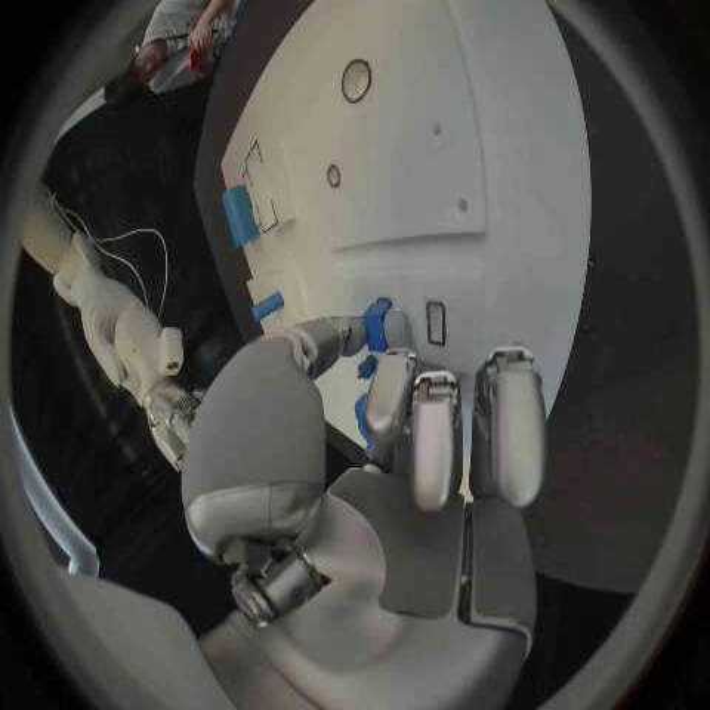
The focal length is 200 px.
Comparing how far the spot at pixel <410, 259> and the spot at pixel <471, 225> are from the camera, the farther is the spot at pixel <410, 259>.
Comparing how far the spot at pixel <500, 315> and the spot at pixel <305, 147> are from the camera, the farther is the spot at pixel <305, 147>.
Comparing how far the spot at pixel <482, 315> and the spot at pixel <494, 222> are from the camera, the farther is the spot at pixel <482, 315>.
Seen from the camera, the spot at pixel <376, 156> lies at a depth of 9 centimeters.
The spot at pixel <305, 147> and the spot at pixel <410, 259> are 10 centimeters apart.
